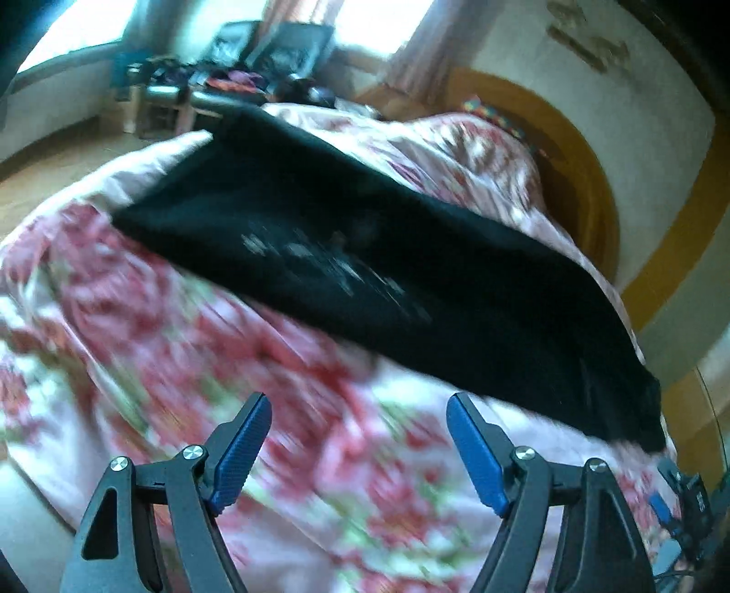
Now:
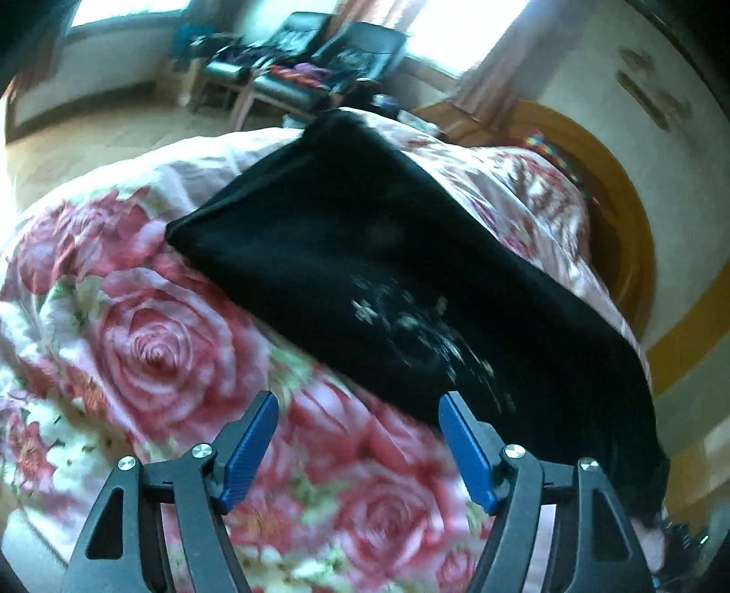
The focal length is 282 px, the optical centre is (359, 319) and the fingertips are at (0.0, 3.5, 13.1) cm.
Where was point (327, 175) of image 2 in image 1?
[236, 159]
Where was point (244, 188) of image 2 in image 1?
[168, 180]
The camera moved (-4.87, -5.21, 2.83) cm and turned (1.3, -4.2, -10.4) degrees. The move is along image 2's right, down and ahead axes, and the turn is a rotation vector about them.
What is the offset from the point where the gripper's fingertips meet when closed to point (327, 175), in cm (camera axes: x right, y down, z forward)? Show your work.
Match in image 1: (236, 159)
Lens distortion: too large to triangulate
Depth by eye ~ 20.3 cm
Right of the camera ~ -2.5 cm
Down from the camera ~ -11.5 cm
From the fingertips = (right, down, depth) - fingertips = (-2.5, -11.5, 20.3) - (0.0, 3.5, 13.1) = (-2.5, -15.0, 7.2) cm
Between the fingers? no
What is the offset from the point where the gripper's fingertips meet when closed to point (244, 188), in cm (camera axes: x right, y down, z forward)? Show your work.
Match in image 1: (168, 180)
Lens distortion: too large to triangulate
Depth by eye ~ 15.9 cm
Right of the camera ~ -7.5 cm
Down from the camera ~ -8.6 cm
From the fingertips = (right, down, depth) - fingertips = (-7.5, -8.6, 15.9) - (0.0, 3.5, 13.1) = (-7.5, -12.1, 2.8) cm
Between the fingers? no
